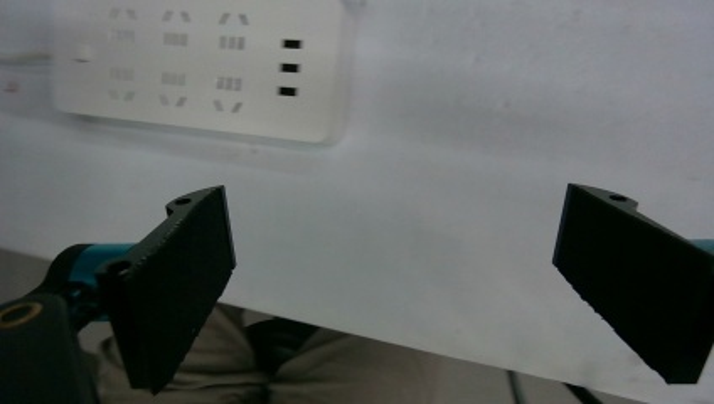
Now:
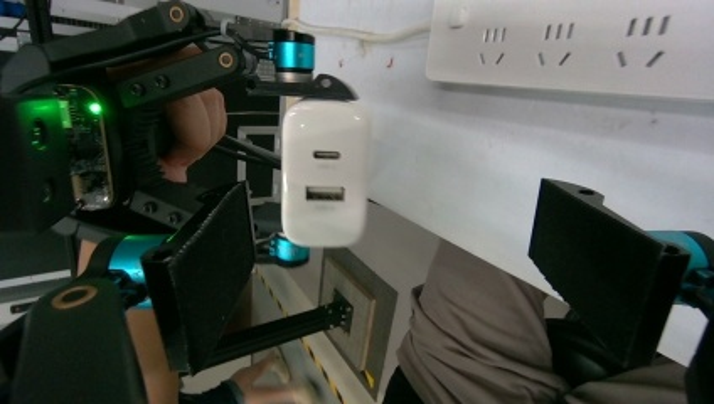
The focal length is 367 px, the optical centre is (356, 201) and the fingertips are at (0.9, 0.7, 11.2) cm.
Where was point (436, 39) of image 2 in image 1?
[62, 69]
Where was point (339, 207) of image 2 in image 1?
out of view
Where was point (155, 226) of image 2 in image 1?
out of view
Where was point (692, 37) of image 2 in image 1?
[254, 95]
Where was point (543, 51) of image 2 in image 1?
[164, 93]
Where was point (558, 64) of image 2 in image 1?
[176, 106]
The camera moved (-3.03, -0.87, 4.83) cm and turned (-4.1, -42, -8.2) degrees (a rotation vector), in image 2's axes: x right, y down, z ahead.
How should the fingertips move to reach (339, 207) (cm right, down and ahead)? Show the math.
Same point in image 1: out of view, so can't triangulate
Estimated depth ≈ 12.0 cm
Right of the camera = (x - centre x) * depth / focal length = (339 - 356) * 12.0 / 367 = -0.6 cm
Down from the camera = (y - centre y) * depth / focal length = (207 - 201) * 12.0 / 367 = 0.2 cm
From the fingertips = (right, down, depth) - fingertips = (-0.6, 0.2, 12.0) - (0.9, 0.7, 11.2) = (-1.5, -0.5, 0.8) cm
Between the fingers? maybe
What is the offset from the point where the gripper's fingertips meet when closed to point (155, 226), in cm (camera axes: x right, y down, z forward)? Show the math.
Same point in image 1: out of view, so can't triangulate
Estimated depth ≈ 15.9 cm
Right of the camera = (x - centre x) * depth / focal length = (155 - 356) * 15.9 / 367 = -8.7 cm
Down from the camera = (y - centre y) * depth / focal length = (226 - 201) * 15.9 / 367 = 1.1 cm
From the fingertips = (right, down, depth) - fingertips = (-8.7, 1.1, 15.9) - (0.9, 0.7, 11.2) = (-9.6, 0.4, 4.7) cm
Between the fingers? no
